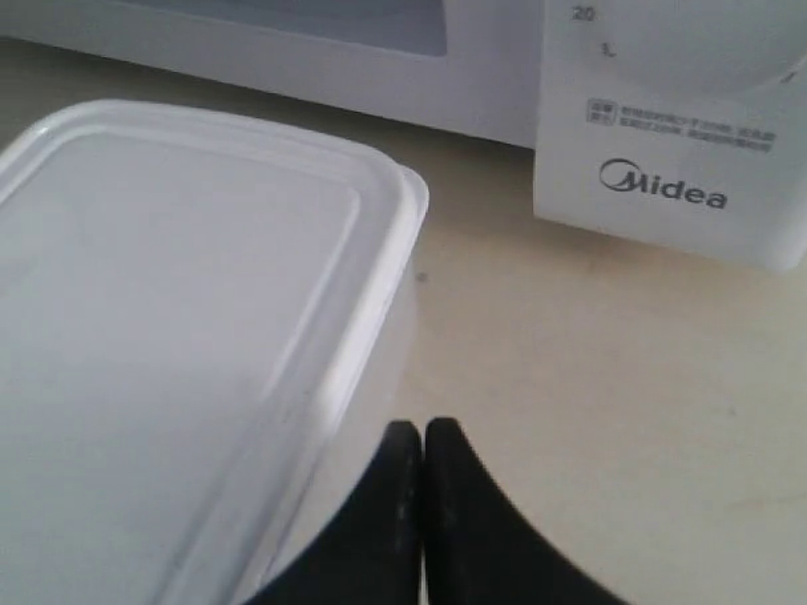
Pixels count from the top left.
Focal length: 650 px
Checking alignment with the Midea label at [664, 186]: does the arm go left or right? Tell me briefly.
Right, as far as I can tell.
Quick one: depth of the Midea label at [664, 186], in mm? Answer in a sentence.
That's 196 mm.
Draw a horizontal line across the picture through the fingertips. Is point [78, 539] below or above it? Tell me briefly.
Point [78, 539] appears below the fingertips in the picture.
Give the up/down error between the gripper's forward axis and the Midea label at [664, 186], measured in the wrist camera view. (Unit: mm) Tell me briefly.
32 mm up relative to the gripper axis.
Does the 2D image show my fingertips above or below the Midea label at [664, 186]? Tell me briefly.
The fingertips appear below the Midea label at [664, 186] in the 2D image.
